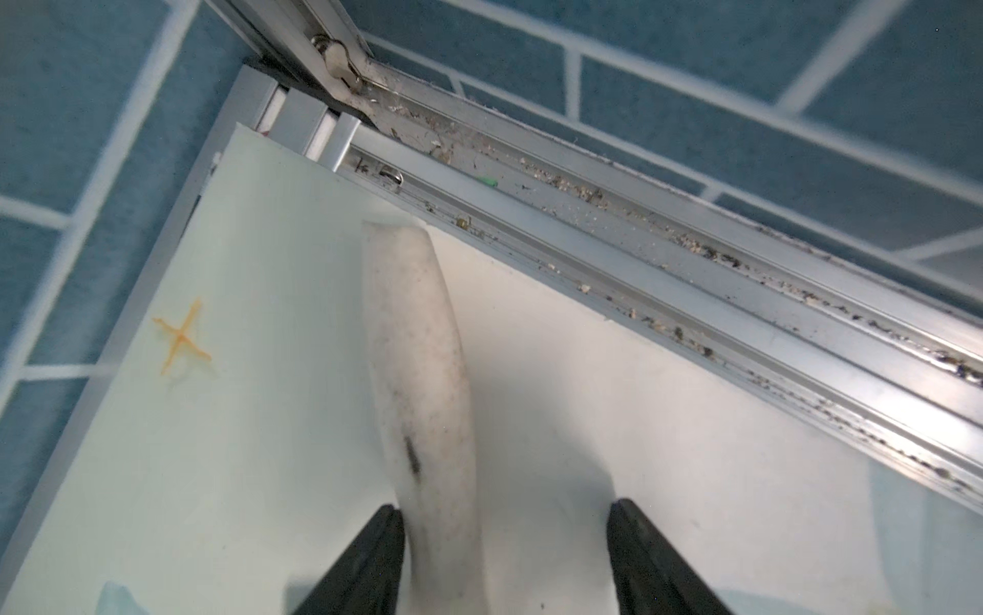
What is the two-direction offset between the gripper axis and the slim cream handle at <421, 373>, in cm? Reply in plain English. To center the slim cream handle at <421, 373> on the tool axis, the gripper moves 1.9 centimetres to the left and 3.8 centimetres up.
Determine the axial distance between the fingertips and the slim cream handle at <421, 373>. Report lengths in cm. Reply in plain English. To be level with the slim cream handle at <421, 373>, the gripper must still advance 0.8 centimetres.
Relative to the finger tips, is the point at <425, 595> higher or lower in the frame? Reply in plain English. The point at <425, 595> is lower in the frame.
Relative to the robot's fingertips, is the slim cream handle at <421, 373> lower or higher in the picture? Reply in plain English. The slim cream handle at <421, 373> is higher in the picture.
